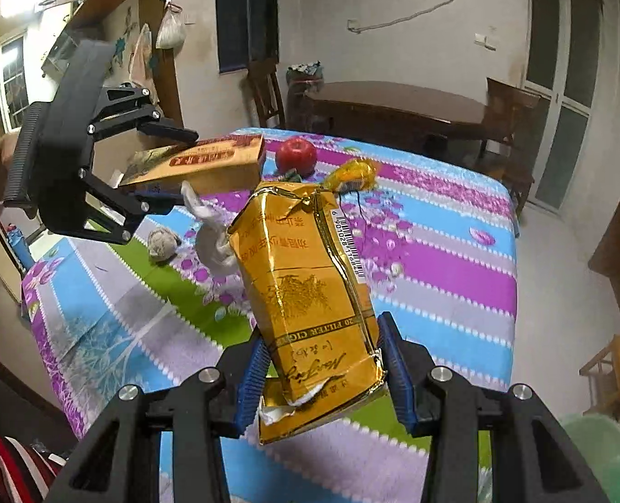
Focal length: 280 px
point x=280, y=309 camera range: 9.7 cm
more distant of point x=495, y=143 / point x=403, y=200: point x=495, y=143
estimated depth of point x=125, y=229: 19.1 cm
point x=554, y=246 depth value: 131.9 cm
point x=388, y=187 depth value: 46.5 cm
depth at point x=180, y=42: 107.4 cm
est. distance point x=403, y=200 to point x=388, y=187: 4.6 cm
